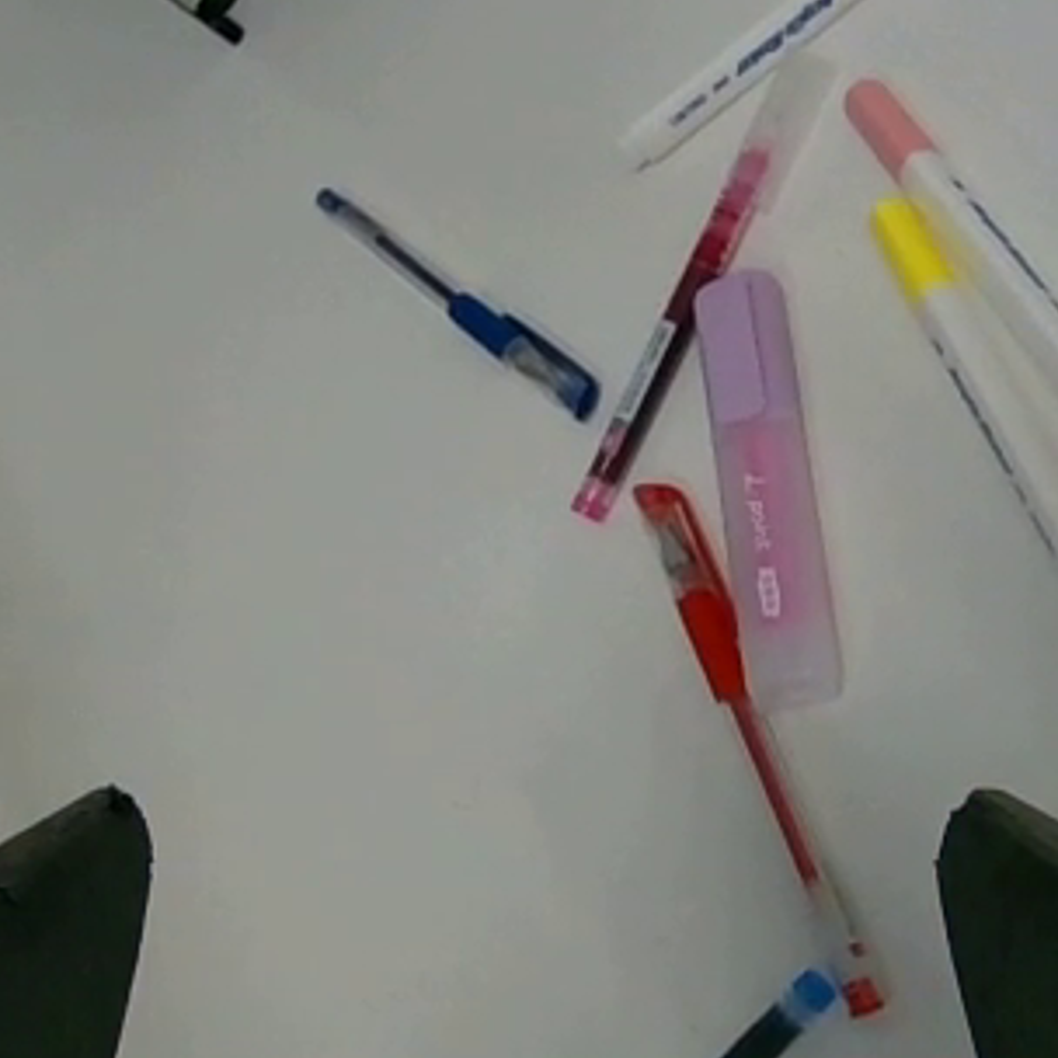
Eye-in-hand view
Question: If this photo were printed on thin paper and viewed from the back against a light, which side would the pink highlighter at <770, 492> be on, right or left?
A. left
B. right
Answer: A

Question: Which of the pink highlighter at <770, 492> or the red pen at <760, 736> sits with a smaller gap to the image's lower border?
A. the red pen
B. the pink highlighter
Answer: A

Question: If the photo is rotated 90 degrees clockwise, which ends up farther right: the red pen at <760, 736> or the pink highlighter at <770, 492>?
A. the pink highlighter
B. the red pen
Answer: A

